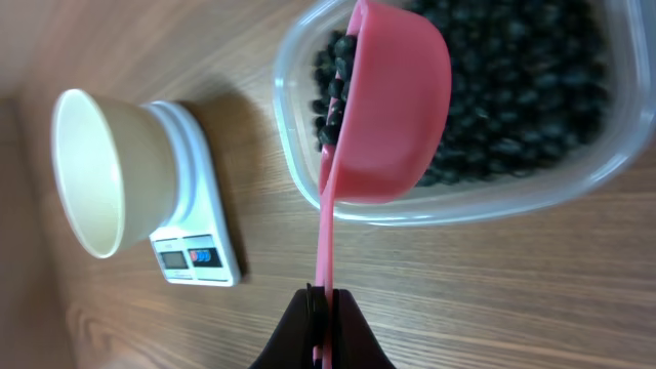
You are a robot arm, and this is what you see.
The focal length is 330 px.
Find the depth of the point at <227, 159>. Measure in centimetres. 35.2 centimetres.
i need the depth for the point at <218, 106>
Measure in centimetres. About 34.6 centimetres from the camera.
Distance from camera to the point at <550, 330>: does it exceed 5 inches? yes
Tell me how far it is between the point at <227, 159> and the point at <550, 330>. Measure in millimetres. The distance is about 306 millimetres.
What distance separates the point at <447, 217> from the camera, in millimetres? Close to 146 millimetres.
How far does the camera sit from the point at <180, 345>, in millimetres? It's roughly 492 millimetres from the lens.
